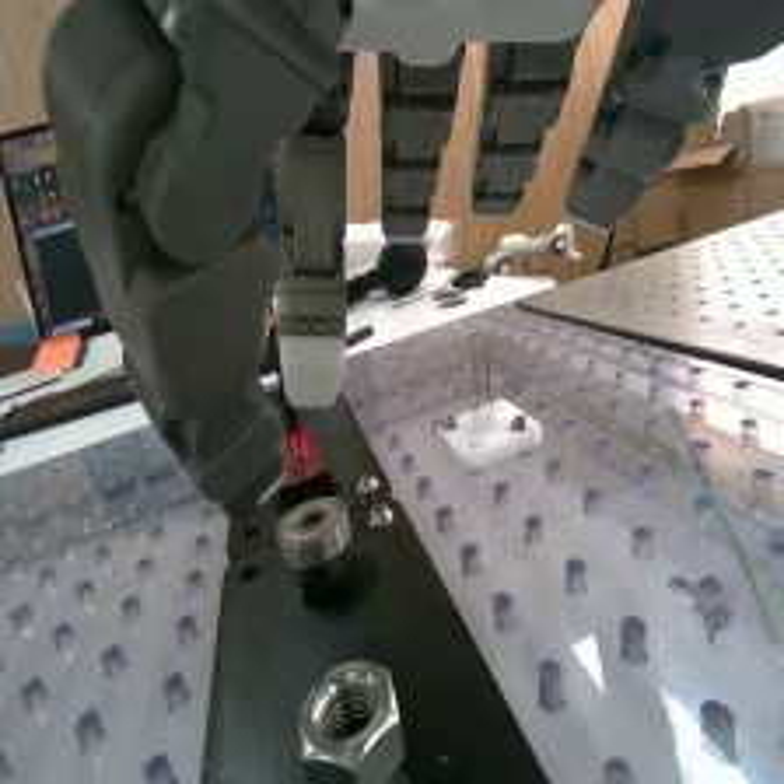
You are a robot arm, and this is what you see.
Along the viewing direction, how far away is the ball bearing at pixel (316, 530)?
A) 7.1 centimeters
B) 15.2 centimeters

B

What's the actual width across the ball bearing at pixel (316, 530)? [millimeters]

23 millimeters.

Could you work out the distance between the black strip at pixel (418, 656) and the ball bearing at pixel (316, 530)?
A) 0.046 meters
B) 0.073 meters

A

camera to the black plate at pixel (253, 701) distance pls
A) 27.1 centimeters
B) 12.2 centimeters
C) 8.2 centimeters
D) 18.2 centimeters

B

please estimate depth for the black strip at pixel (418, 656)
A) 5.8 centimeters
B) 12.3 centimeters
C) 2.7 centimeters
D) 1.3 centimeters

B

